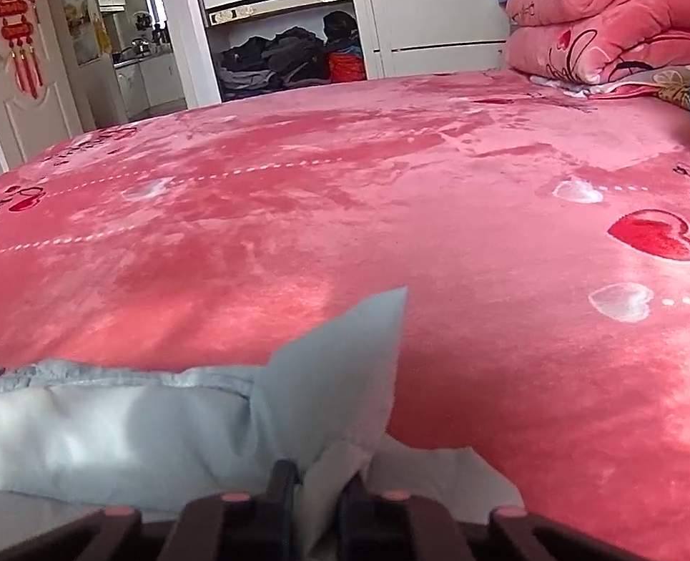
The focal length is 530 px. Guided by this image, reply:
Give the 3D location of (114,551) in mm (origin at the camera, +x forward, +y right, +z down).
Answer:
(67, -35, 40)

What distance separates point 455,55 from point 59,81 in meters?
2.132

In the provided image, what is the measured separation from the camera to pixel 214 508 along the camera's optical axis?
8.5cm

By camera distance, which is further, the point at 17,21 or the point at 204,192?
the point at 17,21

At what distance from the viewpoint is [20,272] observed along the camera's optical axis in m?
0.510

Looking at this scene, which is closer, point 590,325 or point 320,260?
point 590,325

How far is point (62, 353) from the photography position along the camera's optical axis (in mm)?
347

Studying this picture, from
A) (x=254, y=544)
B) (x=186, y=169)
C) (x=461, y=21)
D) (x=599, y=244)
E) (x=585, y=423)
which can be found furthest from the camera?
(x=461, y=21)

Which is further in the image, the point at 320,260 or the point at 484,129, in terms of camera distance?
the point at 484,129

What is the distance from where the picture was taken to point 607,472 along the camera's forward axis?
203 millimetres

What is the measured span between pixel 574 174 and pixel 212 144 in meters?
0.585

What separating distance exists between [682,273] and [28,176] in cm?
127.1

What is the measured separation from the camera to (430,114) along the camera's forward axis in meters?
0.827

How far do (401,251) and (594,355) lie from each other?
17.6 cm

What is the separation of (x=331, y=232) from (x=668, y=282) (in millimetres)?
272

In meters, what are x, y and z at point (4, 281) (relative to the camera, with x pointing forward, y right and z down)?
(0.499, -0.368, -0.010)

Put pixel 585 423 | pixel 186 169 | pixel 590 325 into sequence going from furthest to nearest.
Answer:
1. pixel 186 169
2. pixel 590 325
3. pixel 585 423

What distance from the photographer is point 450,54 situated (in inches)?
86.71

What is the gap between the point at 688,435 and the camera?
21.0cm

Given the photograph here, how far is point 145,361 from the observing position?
1.058 feet

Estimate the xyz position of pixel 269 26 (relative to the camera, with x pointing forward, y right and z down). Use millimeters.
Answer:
(2374, -348, -1242)

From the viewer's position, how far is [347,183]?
55.9 cm

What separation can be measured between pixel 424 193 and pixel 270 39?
2.243 meters
